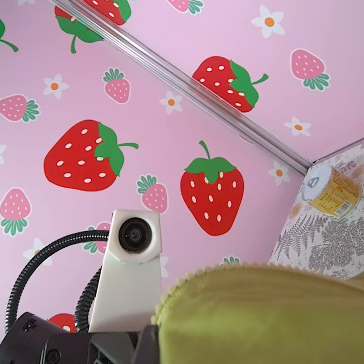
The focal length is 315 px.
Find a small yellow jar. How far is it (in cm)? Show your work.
Pixel: (328, 189)
Endpoints: (318, 210), (342, 173)
Span in pixels = sqrt((342 - 318)**2 + (210 - 173)**2) = 44 px
Real span ~ 7.1 cm
Distance = focal length * real span / span in pixels = 315 * 7.1 / 44 = 50.8 cm
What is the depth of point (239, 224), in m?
0.782
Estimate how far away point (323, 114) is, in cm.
67.4
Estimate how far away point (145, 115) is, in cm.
81.3
